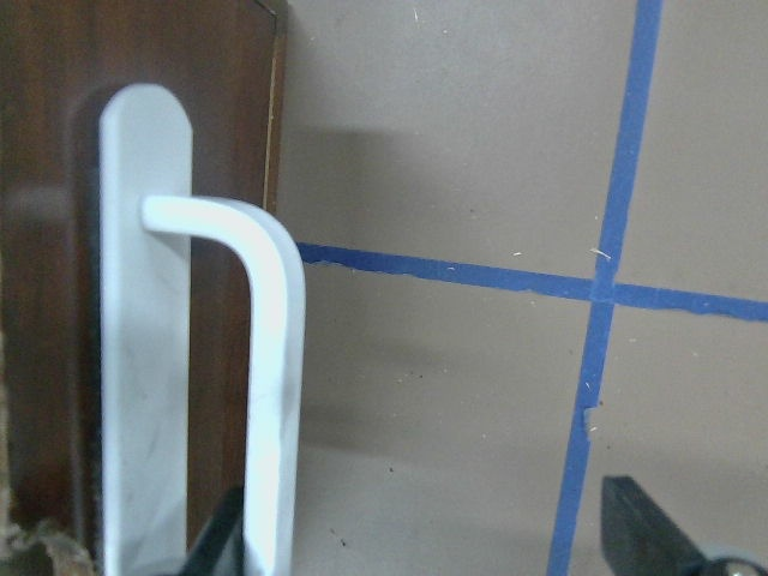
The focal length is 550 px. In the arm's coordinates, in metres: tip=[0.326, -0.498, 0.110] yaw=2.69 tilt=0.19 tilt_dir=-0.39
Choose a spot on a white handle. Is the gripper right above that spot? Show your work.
White handle: at (145, 125)
Where the gripper would land: (456, 385)
Error right in the image ~ -0.065 m
Error up in the image ~ 0.103 m
Image right, in the arm's axes = (cos(yaw), sin(yaw)) = (cos(2.69), sin(2.69)) = (-0.900, 0.436)
Image up, in the arm's axes = (-sin(yaw), cos(yaw)) = (-0.436, -0.900)
Move = error right * image right + error up * image up = -0.065 * (-0.900, 0.436) + 0.103 * (-0.436, -0.900) = (0.014, -0.121) m
Goal = tip + move = (0.326, -0.498) + (0.014, -0.121) = (0.340, -0.619) m
Distance to move = sqrt(0.014**2 + (-0.121)**2) = 0.122 m
Lined up (within 0.02 m)? 0.122 >= 0.02, so no
